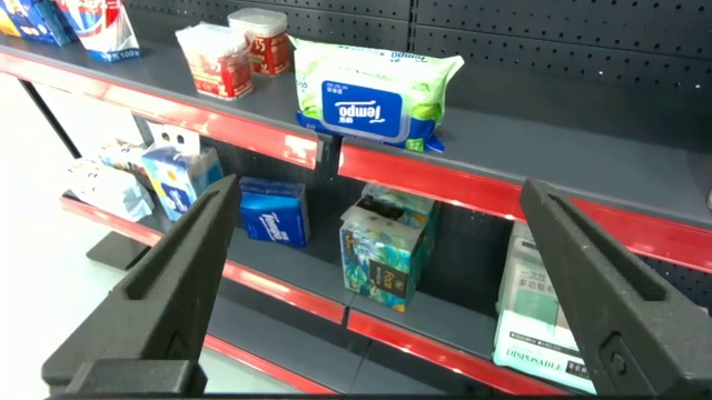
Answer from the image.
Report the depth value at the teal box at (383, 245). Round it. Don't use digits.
fifty-nine centimetres
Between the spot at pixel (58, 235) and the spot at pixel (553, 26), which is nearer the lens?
the spot at pixel (553, 26)
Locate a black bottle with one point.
not found
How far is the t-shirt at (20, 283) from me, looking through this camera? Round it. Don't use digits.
not found
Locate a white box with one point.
(534, 317)
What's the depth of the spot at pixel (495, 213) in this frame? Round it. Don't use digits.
forty centimetres
